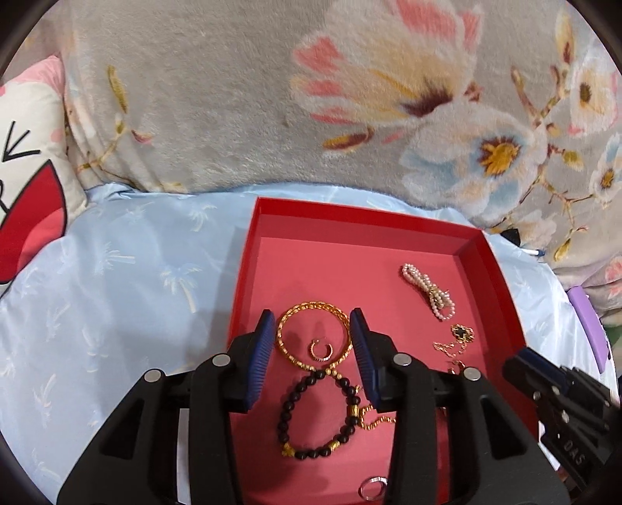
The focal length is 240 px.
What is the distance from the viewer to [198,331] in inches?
6.60

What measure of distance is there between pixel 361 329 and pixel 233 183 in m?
0.266

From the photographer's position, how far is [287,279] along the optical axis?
8.02 inches

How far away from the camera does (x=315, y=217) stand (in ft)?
0.694

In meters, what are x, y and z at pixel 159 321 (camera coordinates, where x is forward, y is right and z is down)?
(0.163, -0.125, 0.057)

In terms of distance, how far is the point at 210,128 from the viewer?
0.228 meters

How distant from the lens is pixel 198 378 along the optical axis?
2.49 inches

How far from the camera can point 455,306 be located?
208 millimetres

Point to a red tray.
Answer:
[248,272]

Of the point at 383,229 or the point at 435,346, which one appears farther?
the point at 383,229

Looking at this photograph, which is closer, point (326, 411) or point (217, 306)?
point (326, 411)

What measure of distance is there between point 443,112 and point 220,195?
28.0 centimetres

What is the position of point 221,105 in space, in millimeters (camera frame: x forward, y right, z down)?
(207, -95, -155)

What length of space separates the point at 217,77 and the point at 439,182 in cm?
28.9

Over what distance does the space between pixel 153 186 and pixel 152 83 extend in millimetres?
160

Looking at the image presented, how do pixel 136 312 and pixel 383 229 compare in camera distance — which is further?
pixel 383 229

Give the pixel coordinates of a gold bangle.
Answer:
[311,333]

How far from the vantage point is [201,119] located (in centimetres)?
21.6

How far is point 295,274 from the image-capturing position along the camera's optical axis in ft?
0.684
